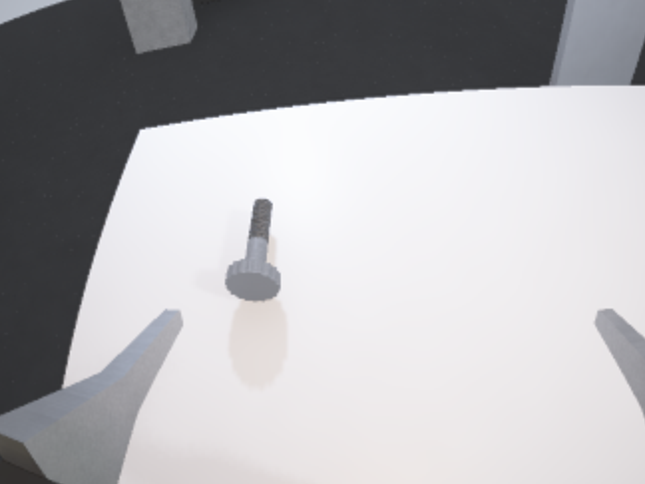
I need to know which is nearer the camera, the point at (x=644, y=14) or the bolt at pixel (x=255, y=273).
(1) the bolt at pixel (x=255, y=273)
(2) the point at (x=644, y=14)
-> 1
Say the depth of the point at (x=174, y=80).
(1) 3.11 metres
(2) 2.03 metres
-> 2
Could you figure out which of the point at (x=247, y=68) and the point at (x=339, y=184) is farther away?
(1) the point at (x=247, y=68)
(2) the point at (x=339, y=184)
-> 1
From the camera's point of view, is the point at (x=429, y=259) or the point at (x=88, y=164) farther away?
(1) the point at (x=429, y=259)
(2) the point at (x=88, y=164)
-> 2
